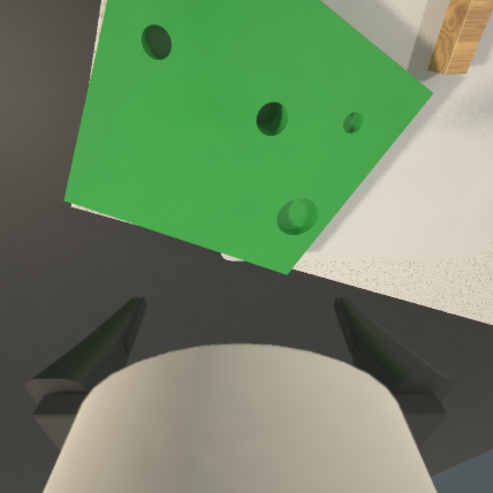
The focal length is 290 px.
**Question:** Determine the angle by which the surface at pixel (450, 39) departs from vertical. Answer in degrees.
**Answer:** 1 deg

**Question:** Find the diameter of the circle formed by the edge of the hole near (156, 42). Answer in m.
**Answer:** 0.017 m

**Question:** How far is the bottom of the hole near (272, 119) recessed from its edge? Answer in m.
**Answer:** 0.032 m

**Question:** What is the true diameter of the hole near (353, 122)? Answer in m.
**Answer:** 0.015 m

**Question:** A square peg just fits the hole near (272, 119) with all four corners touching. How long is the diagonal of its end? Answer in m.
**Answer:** 0.023 m

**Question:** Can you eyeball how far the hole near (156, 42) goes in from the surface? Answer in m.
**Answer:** 0.017 m

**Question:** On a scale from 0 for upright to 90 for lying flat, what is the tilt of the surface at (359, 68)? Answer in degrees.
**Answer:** 90 deg

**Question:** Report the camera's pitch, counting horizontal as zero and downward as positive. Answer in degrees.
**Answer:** 51 deg

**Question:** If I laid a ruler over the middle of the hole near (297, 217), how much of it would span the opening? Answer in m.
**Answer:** 0.039 m

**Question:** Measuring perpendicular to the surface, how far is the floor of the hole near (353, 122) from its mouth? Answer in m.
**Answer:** 0.006 m

